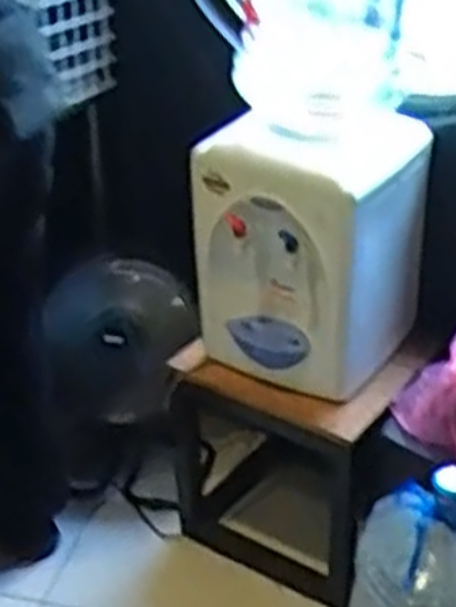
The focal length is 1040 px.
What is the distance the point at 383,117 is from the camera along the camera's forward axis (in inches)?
68.51

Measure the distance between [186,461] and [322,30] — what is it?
104.2 centimetres

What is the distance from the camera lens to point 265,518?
7.121 ft

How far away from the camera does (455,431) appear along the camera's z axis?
1743 mm

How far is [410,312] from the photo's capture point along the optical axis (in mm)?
1916

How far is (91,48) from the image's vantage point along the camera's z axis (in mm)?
2113

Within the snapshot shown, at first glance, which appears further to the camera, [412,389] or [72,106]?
[72,106]

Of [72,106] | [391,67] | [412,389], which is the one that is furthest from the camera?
[72,106]

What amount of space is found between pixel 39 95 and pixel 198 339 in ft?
1.867

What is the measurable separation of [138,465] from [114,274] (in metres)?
0.428

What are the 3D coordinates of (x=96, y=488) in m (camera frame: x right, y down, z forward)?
(-0.288, 0.412, 2.324)

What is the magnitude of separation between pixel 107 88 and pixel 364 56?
0.670 metres

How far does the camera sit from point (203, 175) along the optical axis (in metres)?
1.762

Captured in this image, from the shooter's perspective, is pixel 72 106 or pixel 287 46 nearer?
pixel 287 46

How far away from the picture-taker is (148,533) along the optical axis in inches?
88.72

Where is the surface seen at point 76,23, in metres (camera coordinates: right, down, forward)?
(-0.286, -0.534, 2.075)

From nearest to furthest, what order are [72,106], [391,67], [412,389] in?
[391,67] < [412,389] < [72,106]

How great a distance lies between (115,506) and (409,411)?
838 millimetres

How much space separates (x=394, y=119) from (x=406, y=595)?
779mm

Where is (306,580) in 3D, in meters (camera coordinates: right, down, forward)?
(0.158, 0.557, 2.054)

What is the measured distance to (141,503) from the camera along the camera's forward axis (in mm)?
2306

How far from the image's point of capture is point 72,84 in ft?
7.007
